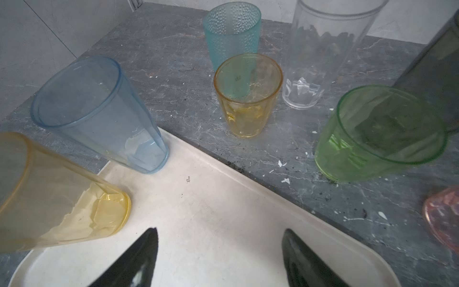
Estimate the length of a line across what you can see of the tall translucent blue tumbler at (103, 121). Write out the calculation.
Real span ≈ 7.2 cm
Endpoints: (91, 149), (125, 76)
Span in the image = √((125 - 91)² + (149 - 76)²) = 81 px
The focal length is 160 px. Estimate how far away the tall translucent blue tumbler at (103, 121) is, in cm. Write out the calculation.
Depth = focal length × real span / span in the image = 160 × 7.2 / 81 = 14.2 cm
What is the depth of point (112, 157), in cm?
18.2
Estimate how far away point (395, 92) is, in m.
0.161
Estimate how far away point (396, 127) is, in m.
0.172
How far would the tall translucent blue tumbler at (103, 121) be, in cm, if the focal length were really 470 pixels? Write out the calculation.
Depth = focal length × real span / span in the image = 470 × 7.2 / 81 = 41.8 cm
